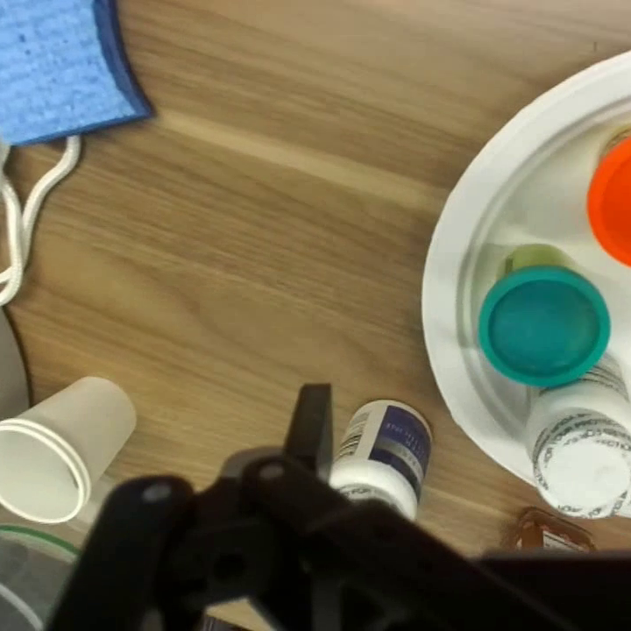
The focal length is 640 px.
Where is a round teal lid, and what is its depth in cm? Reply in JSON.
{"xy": [543, 314], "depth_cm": 25.0}
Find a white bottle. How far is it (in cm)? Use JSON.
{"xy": [582, 428], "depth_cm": 23.7}
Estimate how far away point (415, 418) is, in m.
0.337
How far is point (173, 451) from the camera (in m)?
0.389
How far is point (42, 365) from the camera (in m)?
0.382
